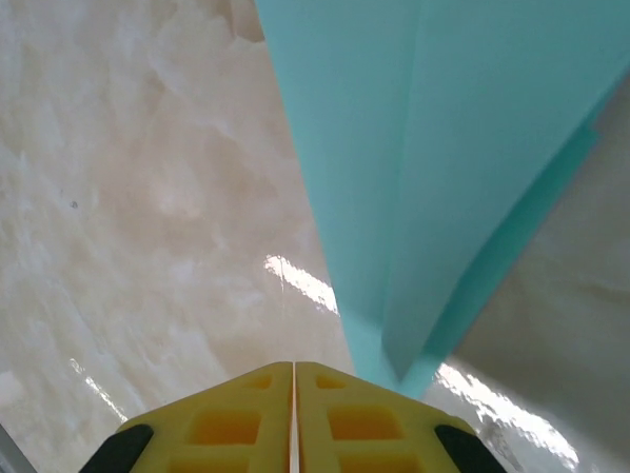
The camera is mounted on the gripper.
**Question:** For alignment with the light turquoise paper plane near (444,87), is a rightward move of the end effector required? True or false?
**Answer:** true

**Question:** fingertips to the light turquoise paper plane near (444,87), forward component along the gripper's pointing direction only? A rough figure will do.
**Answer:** 3 cm

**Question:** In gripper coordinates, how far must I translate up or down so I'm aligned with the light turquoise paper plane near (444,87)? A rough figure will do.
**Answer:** up 6 cm

